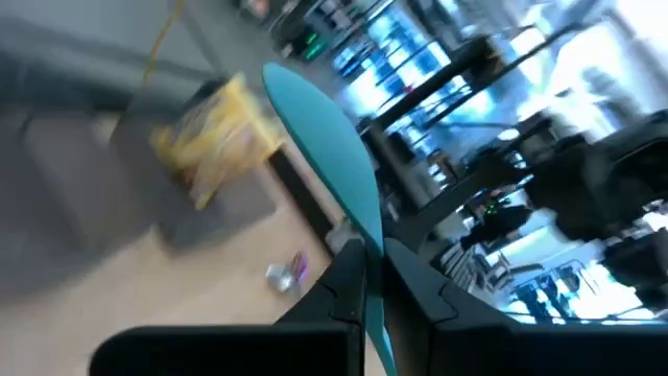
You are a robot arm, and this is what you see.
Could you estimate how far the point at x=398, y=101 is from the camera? Close to 1077 mm.
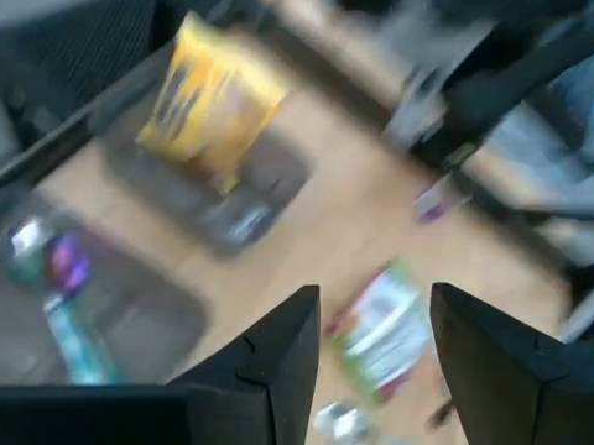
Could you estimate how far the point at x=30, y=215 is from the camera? Close to 410 mm.
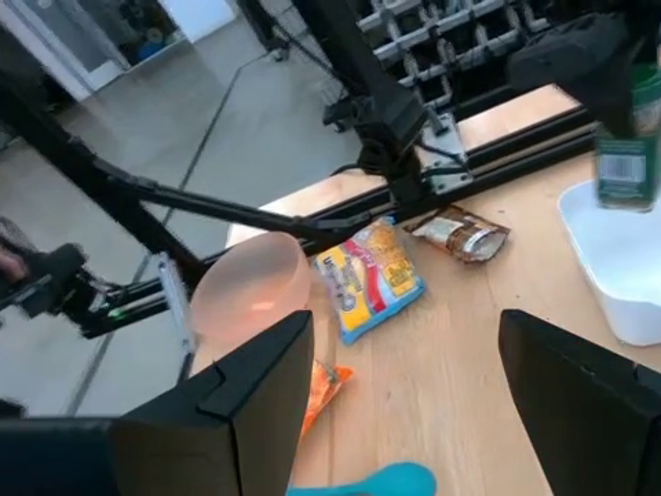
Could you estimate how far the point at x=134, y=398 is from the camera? Close to 2078 mm.
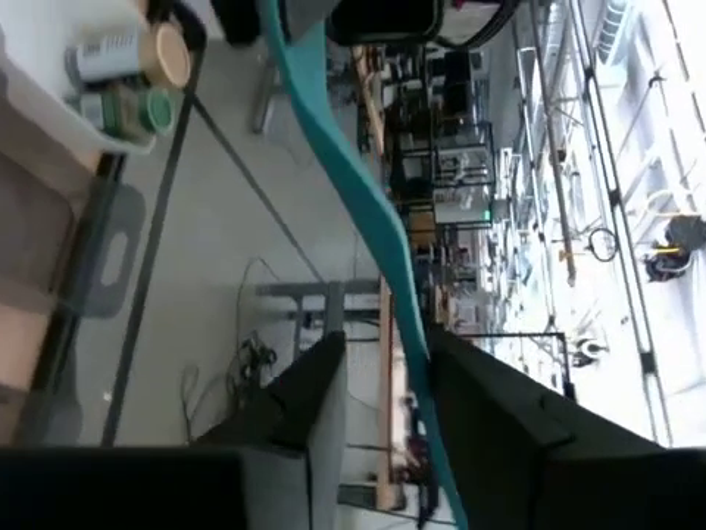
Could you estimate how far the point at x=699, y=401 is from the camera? Close to 3404 mm.
